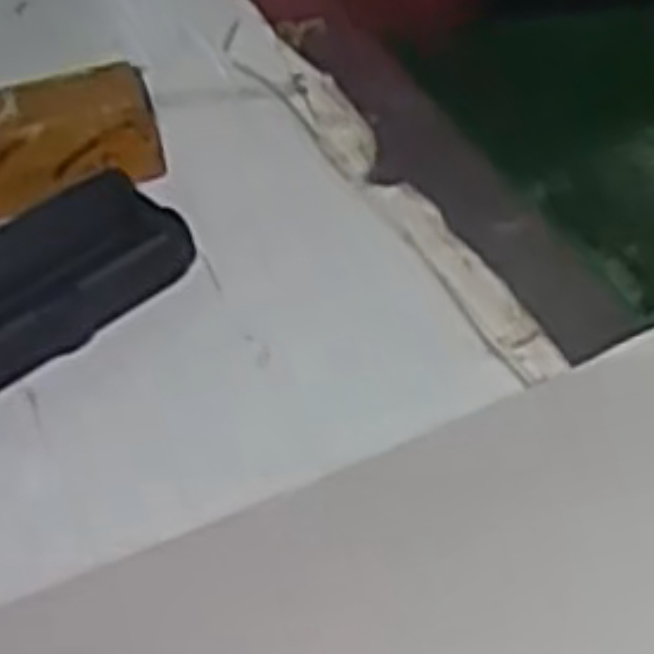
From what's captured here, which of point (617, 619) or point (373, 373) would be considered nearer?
point (617, 619)

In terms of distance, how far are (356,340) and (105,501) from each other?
100 millimetres

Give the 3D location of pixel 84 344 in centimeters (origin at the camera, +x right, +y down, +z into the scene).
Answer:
(-7.9, 0.6, 49.4)

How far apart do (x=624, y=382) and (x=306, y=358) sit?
10.3cm

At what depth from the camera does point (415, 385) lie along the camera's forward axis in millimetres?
474

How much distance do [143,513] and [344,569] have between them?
6.5 cm

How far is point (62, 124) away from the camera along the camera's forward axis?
537mm

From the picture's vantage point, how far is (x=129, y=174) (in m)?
0.549

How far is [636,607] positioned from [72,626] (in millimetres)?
153

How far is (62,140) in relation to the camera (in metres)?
0.537

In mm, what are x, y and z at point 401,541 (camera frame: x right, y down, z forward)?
(21, 61, 426)

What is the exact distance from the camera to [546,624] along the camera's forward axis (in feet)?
1.289

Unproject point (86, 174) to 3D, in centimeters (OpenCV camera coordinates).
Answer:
(-8.5, -5.4, 54.1)

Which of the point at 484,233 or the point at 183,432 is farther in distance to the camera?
the point at 484,233

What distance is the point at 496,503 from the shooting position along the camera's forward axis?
429mm

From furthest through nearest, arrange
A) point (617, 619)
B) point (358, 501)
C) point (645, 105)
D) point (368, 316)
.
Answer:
point (645, 105), point (368, 316), point (358, 501), point (617, 619)

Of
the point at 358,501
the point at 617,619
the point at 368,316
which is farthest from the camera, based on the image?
the point at 368,316

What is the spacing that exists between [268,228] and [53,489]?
0.132 metres

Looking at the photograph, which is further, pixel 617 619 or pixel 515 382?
pixel 515 382

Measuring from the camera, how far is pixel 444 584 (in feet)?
1.343

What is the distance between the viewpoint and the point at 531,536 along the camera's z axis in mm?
416

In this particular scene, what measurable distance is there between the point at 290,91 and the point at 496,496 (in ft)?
0.705

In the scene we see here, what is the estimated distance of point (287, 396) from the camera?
0.481 meters
